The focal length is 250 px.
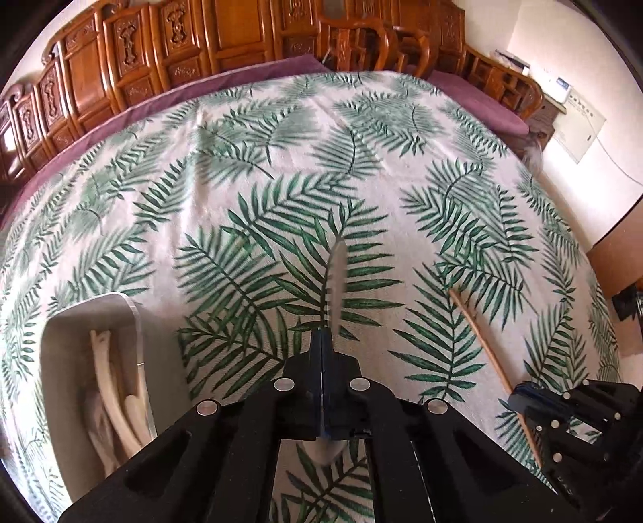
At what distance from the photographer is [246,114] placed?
28.9cm

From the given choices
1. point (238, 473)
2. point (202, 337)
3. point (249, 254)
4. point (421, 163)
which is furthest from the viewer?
point (421, 163)

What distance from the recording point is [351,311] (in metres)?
0.17

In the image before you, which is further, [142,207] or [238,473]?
[142,207]

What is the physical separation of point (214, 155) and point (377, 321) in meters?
0.25

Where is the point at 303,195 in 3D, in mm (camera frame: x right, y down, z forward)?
(-16, -70, 215)

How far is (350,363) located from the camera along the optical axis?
0.10 meters

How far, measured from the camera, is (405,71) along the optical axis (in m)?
0.53

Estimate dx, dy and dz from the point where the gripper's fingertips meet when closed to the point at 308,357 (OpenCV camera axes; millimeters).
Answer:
(-6, 3, -24)

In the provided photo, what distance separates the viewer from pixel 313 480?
0.380ft

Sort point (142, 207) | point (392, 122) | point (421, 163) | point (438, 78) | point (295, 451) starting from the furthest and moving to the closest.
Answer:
1. point (438, 78)
2. point (392, 122)
3. point (421, 163)
4. point (142, 207)
5. point (295, 451)

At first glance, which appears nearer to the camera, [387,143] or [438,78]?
[387,143]

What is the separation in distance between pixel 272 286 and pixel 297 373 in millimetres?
89

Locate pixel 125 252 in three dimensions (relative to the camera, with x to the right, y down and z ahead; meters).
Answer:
(-0.190, -0.021, 0.184)

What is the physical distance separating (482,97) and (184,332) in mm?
1251

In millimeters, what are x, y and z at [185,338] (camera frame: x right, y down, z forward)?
(-97, 46, 154)

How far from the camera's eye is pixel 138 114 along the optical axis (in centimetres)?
55.4

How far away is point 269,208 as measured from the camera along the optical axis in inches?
8.16

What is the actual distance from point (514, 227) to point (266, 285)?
0.27 meters

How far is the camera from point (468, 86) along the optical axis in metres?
0.74

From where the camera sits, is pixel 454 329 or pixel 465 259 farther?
pixel 465 259

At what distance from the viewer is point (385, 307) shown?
0.561 ft

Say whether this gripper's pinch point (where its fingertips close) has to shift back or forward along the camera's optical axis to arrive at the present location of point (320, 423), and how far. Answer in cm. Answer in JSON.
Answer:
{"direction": "back", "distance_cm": 5.6}

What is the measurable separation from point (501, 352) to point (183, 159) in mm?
384

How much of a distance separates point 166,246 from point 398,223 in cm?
20.5

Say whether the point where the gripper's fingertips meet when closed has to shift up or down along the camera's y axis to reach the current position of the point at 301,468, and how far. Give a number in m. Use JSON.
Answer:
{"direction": "down", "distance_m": 0.087}

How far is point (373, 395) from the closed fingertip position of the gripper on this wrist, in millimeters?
56
